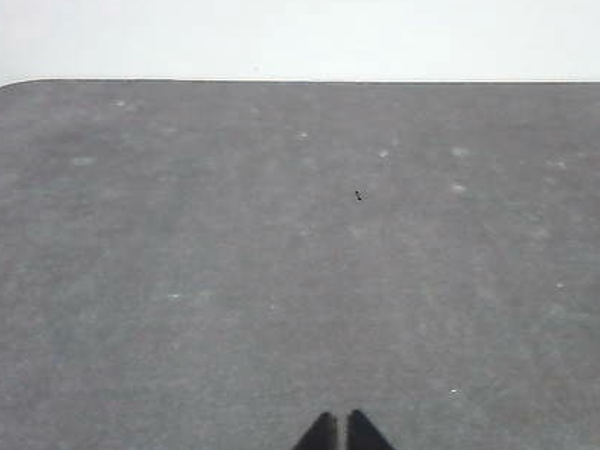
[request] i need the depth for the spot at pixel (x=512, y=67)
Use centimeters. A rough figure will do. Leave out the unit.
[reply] 71
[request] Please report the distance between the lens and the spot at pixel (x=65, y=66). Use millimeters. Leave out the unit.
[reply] 708
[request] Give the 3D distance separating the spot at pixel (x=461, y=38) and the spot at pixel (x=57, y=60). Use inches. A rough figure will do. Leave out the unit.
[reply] 16
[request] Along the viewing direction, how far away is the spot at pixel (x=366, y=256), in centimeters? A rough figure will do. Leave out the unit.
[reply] 41
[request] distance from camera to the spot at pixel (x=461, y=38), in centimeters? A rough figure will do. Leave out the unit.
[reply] 70
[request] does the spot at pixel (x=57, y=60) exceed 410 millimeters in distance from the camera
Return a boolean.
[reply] True
